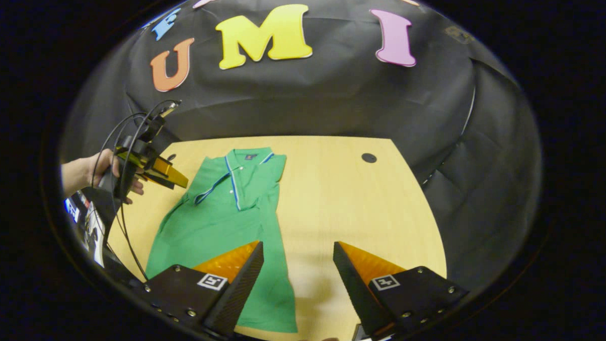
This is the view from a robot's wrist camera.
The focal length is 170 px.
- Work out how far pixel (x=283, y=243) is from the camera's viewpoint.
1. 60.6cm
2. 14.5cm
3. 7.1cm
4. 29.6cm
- 4
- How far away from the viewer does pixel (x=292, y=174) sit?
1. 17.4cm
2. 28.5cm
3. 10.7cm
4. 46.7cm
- 4
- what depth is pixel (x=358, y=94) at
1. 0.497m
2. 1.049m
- 1
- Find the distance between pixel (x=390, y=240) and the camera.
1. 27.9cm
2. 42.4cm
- 1
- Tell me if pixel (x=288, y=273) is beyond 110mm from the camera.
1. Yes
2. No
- 1
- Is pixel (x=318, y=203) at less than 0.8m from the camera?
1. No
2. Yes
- 2
